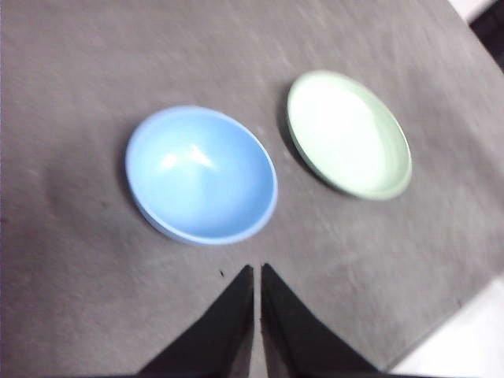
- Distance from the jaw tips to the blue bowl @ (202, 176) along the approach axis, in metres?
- 0.242 metres
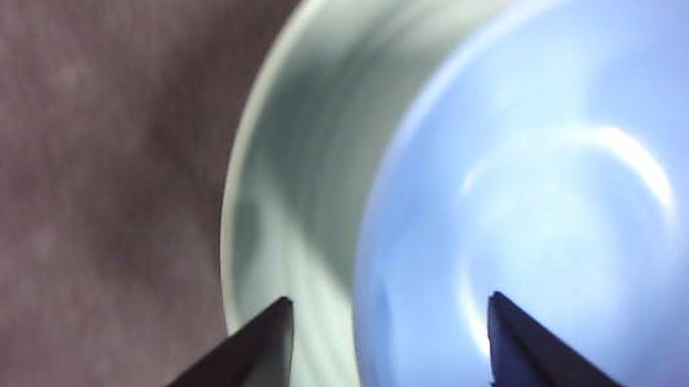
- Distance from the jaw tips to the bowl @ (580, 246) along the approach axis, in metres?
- 0.051 metres
